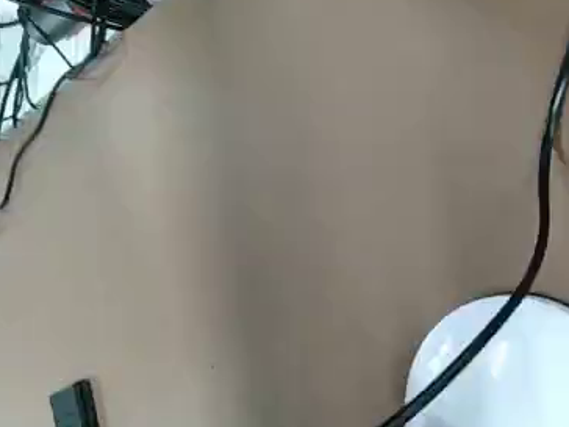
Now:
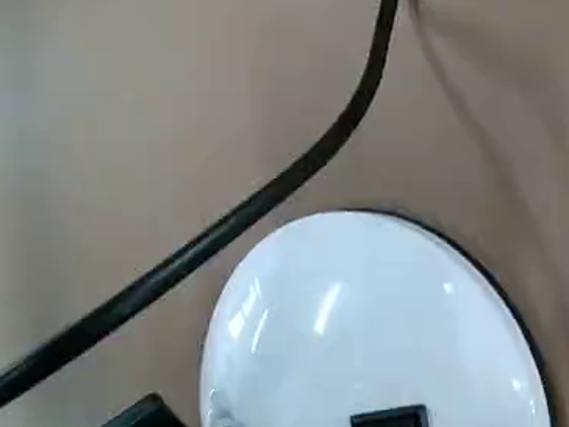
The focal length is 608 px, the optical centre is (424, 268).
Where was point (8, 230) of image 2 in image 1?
[236, 275]
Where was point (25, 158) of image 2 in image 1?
[253, 223]
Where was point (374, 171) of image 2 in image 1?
[542, 270]
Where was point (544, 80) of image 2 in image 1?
out of view
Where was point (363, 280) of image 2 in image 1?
[536, 348]
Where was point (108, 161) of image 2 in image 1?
[325, 235]
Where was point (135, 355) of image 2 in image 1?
[345, 378]
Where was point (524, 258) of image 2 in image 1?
out of view
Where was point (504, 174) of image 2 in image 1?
out of view
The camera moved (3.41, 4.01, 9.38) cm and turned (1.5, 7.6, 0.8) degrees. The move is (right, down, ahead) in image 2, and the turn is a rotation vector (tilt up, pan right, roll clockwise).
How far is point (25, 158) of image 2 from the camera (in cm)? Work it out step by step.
Same point in image 1: (253, 223)
Lens distortion: small
Without the rotation = (253, 223) rotated by (-1.5, -7.6, -0.8) degrees = (162, 240)
Parallax in x = 162 - 25 = 137 px
Pixels from centre = 162 - 424 = -262 px
Depth = (focal length · move right - pixels from centre · move ahead) / parallax = (608 · 3.41 - (-262) · 9.38) / 137 = (2073.28 - (-2457.56)) / 137 = 4530.84 / 137 = 33.1 cm
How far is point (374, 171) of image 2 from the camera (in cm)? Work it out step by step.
Same point in image 1: (542, 270)
Lens distortion: small
Without the rotation = (542, 270) rotated by (-1.5, -7.6, -0.8) degrees = (460, 285)
Parallax in y = 285 - 171 = 114 px
Pixels from centre = 285 - 268 = 17 px
Depth = (focal length · move down - pixels from centre · move ahead) / parallax = (608 · 4.01 - 17 · 9.38) / 114 = (2438.08 - 159.46) / 114 = 2278.62 / 114 = 20.0 cm
